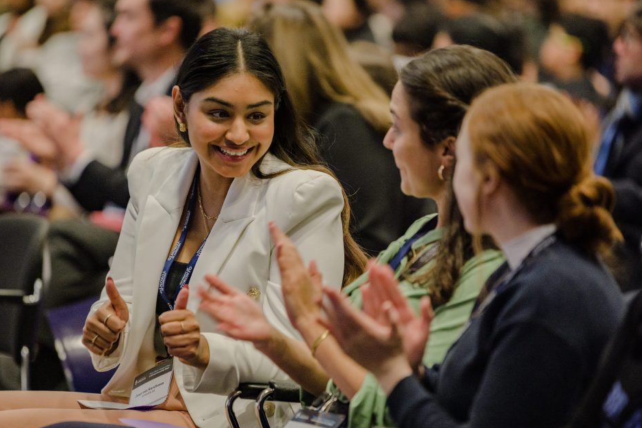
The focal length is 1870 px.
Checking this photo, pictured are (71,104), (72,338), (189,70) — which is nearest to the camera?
(189,70)

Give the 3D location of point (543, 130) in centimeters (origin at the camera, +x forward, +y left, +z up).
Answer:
(318, -38, 14)

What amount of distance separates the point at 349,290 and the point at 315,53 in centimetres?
276

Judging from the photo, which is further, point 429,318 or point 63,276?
point 63,276

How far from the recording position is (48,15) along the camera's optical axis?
1504cm

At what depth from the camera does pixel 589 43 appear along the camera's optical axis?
14.5 metres

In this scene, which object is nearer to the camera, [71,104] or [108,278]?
[108,278]

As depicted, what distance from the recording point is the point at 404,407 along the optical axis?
10.6 ft

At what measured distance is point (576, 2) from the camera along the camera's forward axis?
667 inches

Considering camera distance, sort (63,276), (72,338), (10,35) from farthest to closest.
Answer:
(10,35) > (63,276) > (72,338)

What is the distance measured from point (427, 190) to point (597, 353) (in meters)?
1.28

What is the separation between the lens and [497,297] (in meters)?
3.21

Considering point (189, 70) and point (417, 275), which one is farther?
point (189, 70)

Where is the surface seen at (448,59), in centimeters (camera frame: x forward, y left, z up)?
(429, -29, 35)

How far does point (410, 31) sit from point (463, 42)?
2.16m

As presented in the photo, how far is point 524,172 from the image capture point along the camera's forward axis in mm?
3165

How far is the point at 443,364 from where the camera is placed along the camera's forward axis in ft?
11.3

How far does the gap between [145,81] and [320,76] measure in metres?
2.66

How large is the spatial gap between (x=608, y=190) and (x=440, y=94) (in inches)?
38.8

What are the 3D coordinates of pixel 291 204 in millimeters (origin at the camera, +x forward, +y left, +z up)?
(4778, 76, 24)

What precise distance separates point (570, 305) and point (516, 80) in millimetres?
1426

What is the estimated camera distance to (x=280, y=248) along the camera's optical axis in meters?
3.68

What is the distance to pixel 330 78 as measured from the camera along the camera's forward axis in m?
7.28
